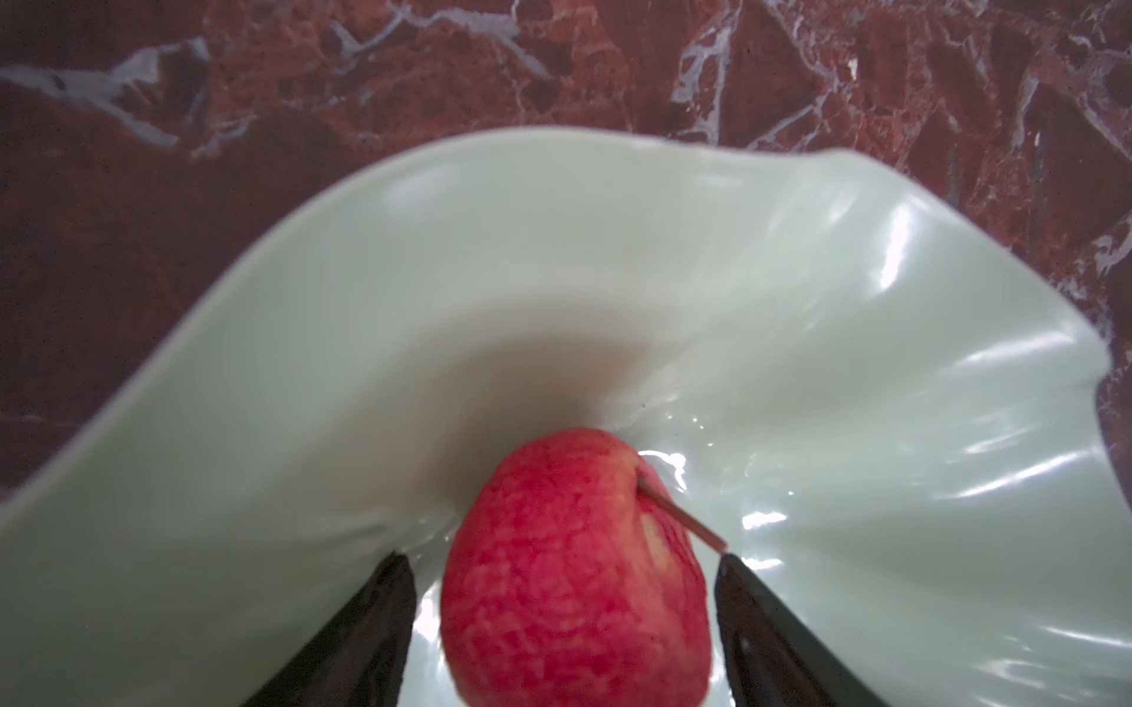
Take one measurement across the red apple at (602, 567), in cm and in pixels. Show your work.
Real size: about 4.7 cm
Endpoints: (446, 567), (699, 567)
Apparent size = 699 - 446 = 253 px
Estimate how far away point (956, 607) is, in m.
0.107
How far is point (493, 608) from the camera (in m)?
0.063
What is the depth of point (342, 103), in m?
0.096
